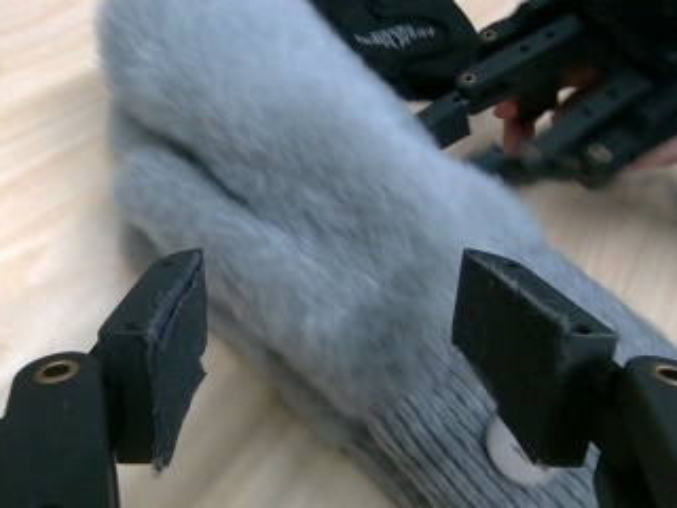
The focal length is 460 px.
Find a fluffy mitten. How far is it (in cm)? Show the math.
Pixel: (299, 191)
Endpoints: (250, 359), (443, 155)
Span in pixels = sqrt((443 - 250)^2 + (359 - 155)^2) = 281 px
Actual span ≈ 9.7 cm
Distance = focal length * actual span / span in pixels = 460 * 9.7 / 281 = 15.9 cm
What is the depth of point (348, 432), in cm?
15.4
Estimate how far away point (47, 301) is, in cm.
16.0
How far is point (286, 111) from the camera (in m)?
0.14
